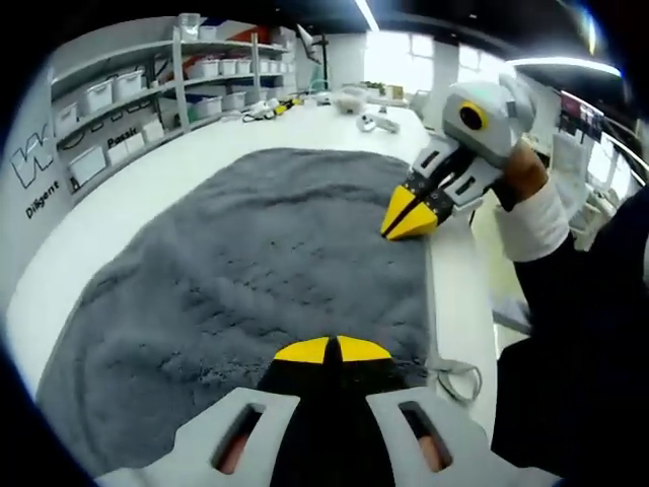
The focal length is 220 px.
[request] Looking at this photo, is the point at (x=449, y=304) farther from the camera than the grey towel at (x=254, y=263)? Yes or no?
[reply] No
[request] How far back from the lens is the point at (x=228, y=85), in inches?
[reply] 104.0
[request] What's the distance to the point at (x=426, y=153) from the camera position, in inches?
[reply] 7.4
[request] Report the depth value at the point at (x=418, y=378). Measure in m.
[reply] 0.099
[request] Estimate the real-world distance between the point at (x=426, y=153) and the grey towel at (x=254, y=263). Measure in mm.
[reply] 194
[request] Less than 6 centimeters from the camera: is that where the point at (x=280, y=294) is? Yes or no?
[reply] No
